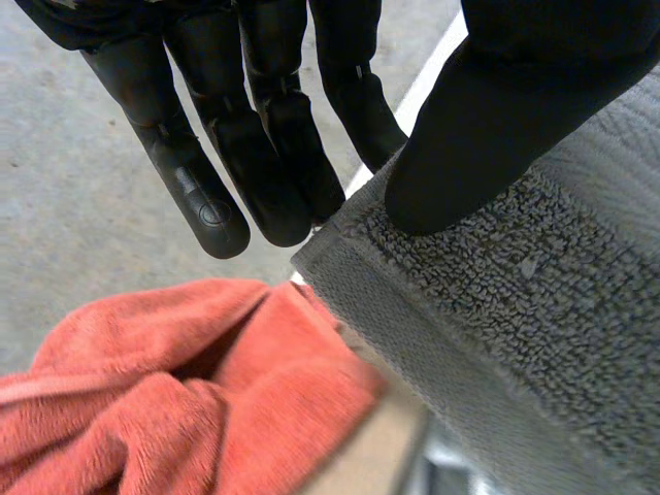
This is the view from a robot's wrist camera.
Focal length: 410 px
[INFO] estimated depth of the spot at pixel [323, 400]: 0.17 m
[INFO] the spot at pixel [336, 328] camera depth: 0.30 m
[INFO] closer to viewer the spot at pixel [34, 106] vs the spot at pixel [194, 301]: the spot at pixel [194, 301]
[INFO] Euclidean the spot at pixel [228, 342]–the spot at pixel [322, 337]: 0.08 m
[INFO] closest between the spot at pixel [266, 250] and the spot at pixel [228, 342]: the spot at pixel [228, 342]
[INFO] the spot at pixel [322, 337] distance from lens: 0.26 m
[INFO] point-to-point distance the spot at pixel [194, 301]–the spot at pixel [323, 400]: 0.18 m
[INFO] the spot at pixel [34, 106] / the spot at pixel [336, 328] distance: 0.48 m
